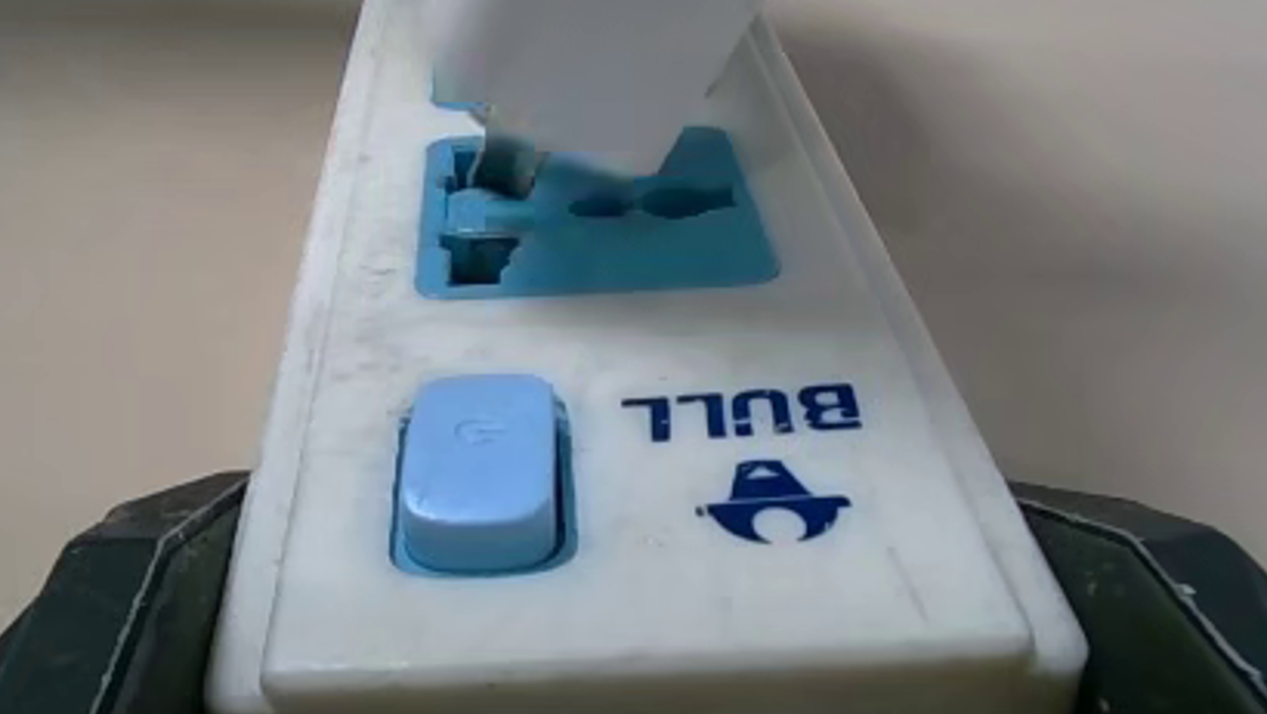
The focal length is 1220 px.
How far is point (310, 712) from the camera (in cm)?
7.1
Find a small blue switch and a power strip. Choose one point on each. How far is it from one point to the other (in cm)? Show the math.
Small blue switch: pixel (483, 437), depth ≈ 8.4 cm
Power strip: pixel (635, 582), depth ≈ 7.7 cm
Offset in the image plane ≈ 1.3 cm
Depth offset = 8.4 - 7.7 = 0.7 cm
Total distance = sqrt(offset in the image plane^2 + depth offset^2) = sqrt(1.3^2 + 0.7^2) = 1.5 cm
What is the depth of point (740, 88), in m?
0.14
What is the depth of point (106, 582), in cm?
7.3
